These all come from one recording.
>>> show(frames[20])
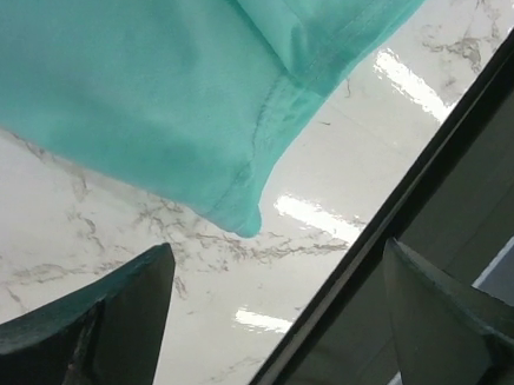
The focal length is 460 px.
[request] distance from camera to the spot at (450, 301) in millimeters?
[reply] 92 mm
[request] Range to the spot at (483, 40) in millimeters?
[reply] 268 mm
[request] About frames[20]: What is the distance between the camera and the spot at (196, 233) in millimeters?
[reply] 256 mm
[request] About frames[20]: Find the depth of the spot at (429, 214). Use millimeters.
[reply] 322 mm
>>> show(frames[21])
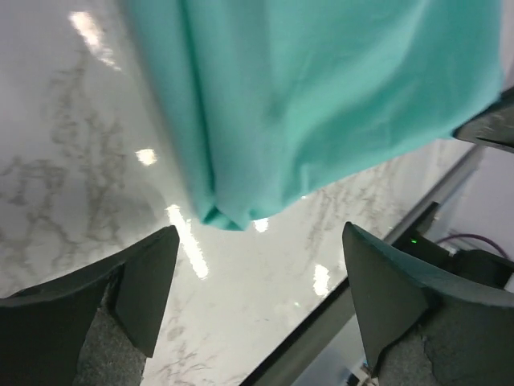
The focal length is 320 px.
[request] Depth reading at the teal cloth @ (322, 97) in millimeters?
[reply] 180 mm
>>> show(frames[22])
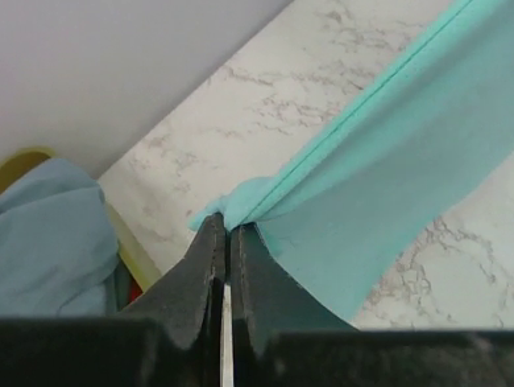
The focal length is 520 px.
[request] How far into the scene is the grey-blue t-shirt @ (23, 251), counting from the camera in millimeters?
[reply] 511 mm
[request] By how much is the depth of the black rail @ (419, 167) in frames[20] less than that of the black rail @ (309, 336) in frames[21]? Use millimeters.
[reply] 115 mm
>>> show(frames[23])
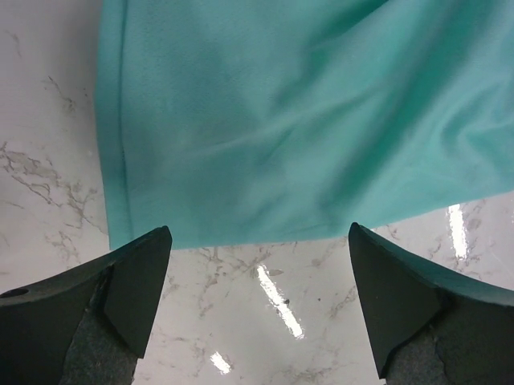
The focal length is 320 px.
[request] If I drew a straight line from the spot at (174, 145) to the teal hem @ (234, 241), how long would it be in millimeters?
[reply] 76 mm
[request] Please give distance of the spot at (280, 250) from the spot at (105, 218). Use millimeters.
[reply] 116 mm
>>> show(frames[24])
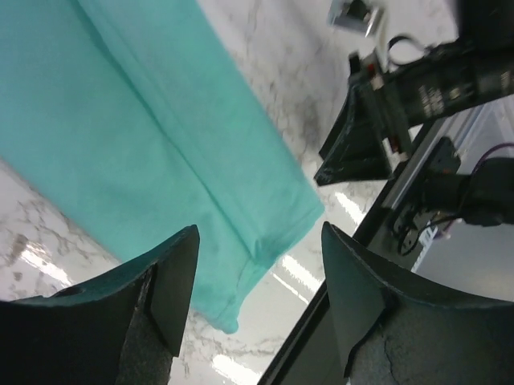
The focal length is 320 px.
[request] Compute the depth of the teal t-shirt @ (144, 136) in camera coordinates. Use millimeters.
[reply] 287 mm
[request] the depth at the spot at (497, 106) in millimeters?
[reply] 615 mm
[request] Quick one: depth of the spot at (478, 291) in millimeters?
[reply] 655 mm
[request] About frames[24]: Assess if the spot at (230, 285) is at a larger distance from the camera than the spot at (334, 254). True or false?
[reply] True
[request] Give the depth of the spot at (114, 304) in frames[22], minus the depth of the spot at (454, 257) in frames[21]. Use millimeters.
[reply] 85 mm
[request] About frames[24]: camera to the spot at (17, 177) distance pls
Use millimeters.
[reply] 242 mm
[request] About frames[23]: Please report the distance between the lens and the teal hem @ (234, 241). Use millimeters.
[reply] 213 mm
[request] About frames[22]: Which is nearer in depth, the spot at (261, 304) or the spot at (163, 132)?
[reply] The spot at (261, 304)
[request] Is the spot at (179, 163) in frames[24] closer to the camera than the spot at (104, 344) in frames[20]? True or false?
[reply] False
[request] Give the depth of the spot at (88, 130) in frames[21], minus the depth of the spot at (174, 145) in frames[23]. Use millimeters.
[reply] -60 mm
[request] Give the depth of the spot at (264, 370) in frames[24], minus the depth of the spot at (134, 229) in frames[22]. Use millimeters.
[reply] -377 mm
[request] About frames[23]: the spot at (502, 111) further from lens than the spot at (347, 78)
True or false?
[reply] True
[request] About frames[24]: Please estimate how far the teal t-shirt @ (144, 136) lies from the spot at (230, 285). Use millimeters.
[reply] 165 mm
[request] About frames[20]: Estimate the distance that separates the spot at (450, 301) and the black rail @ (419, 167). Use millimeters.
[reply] 221 mm
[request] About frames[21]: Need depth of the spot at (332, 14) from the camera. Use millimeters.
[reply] 158 mm
